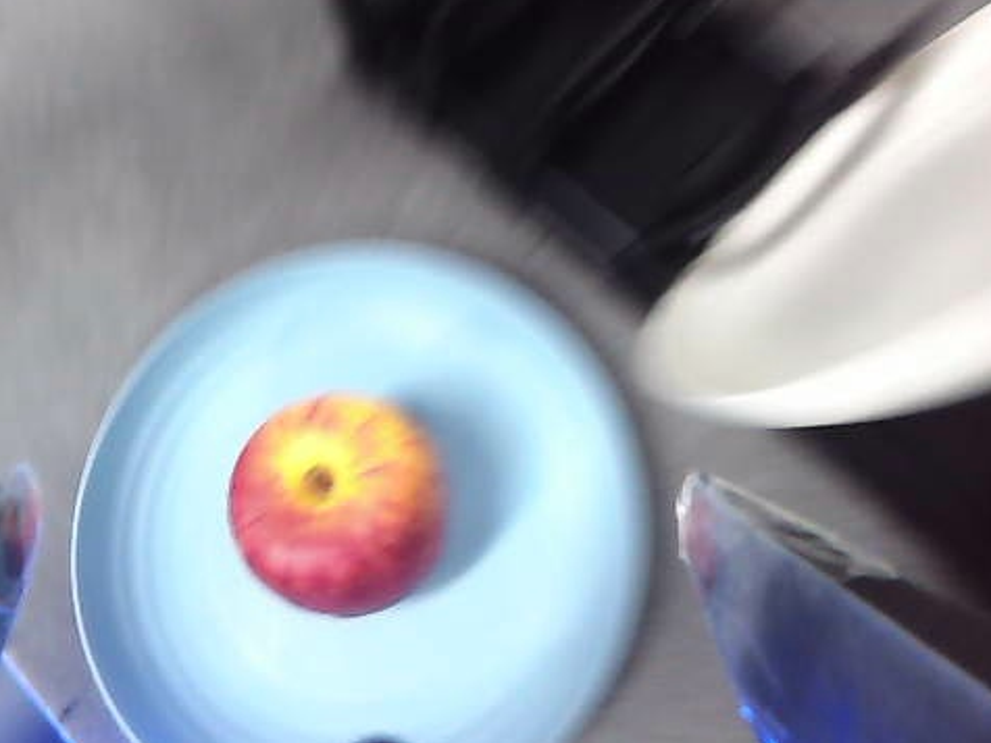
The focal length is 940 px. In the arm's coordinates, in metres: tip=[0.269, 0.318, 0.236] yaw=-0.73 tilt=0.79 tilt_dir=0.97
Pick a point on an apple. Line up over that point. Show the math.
Apple: pixel (338, 494)
Going straight down, the gripper lands at: (437, 635)
Offset right in the picture ≈ -0.026 m
Offset up in the picture ≈ 0.035 m
Picture right, in the arm's axes = (cos(yaw), sin(yaw)) = (cos(-0.73), sin(-0.73)) = (0.745, -0.667)
Picture up, in the arm's axes = (-sin(yaw), cos(yaw)) = (0.667, 0.745)
Move = offset right × picture right + offset up × picture up = -0.026 × (0.745, -0.667) + 0.035 × (0.667, 0.745) = (0.004, 0.043) m
New position = tip + move = (0.269, 0.318) + (0.004, 0.043) = (0.273, 0.361) m
Length of the move = √(0.004² + 0.043²) = 0.043 m
Lined up before moving (within 0.02 m)? 0.043 ≥ 0.02, so no
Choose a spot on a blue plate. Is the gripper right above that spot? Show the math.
Blue plate: pixel (236, 687)
Going straight down, the gripper lands at: (437, 635)
Offset right in the picture ≈ -0.071 m
Offset up in the picture ≈ -0.017 m
Picture right, in the arm's axes = (cos(yaw), sin(yaw)) = (cos(-0.73), sin(-0.73)) = (0.745, -0.667)
Picture up, in the arm's axes = (-sin(yaw), cos(yaw)) = (0.667, 0.745)
Move = offset right × picture right + offset up × picture up = -0.071 × (0.745, -0.667) + (-0.017) × (0.667, 0.745) = (-0.064, 0.035) m
New position = tip + move = (0.269, 0.318) + (-0.064, 0.035) = (0.205, 0.353) m
Length of the move = √((-0.064)² + 0.035²) = 0.073 m
Lined up (within 0.02 m)? 0.073 ≥ 0.02, so no
